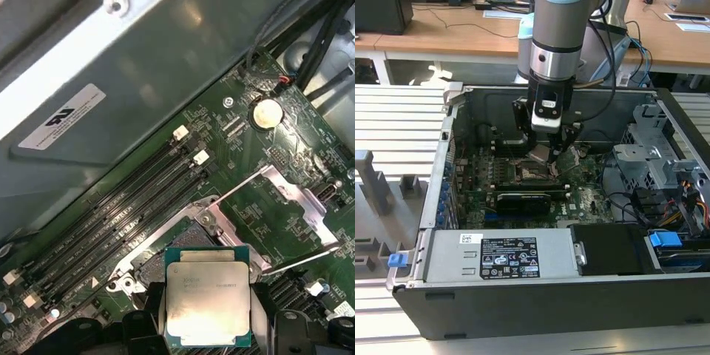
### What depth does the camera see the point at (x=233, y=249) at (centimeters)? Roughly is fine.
16

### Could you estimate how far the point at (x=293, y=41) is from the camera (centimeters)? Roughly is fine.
22

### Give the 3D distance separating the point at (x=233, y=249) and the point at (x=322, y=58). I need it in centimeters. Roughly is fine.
15

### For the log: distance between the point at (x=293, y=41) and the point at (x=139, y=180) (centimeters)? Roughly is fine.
15

